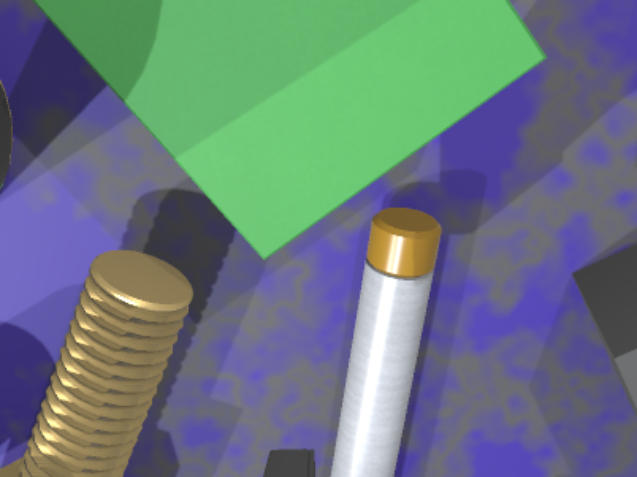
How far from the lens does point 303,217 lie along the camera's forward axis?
15.2cm

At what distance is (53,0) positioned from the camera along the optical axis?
14.0 centimetres

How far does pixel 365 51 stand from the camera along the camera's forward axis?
142 millimetres

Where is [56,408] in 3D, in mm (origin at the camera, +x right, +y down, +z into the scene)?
(-50, 32, 199)

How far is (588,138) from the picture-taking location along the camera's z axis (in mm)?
200

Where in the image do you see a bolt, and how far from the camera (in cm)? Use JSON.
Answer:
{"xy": [75, 457], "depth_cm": 20.0}

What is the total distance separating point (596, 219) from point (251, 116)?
9.0 cm

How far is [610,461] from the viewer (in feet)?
0.759

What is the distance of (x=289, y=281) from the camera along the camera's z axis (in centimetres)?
21.2

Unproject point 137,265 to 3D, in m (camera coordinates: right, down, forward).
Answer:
(-0.034, 0.005, 0.197)

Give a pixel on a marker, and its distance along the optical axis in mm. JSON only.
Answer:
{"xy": [377, 387], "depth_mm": 207}

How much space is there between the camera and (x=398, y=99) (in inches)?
5.71

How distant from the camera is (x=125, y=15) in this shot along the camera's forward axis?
0.140 metres
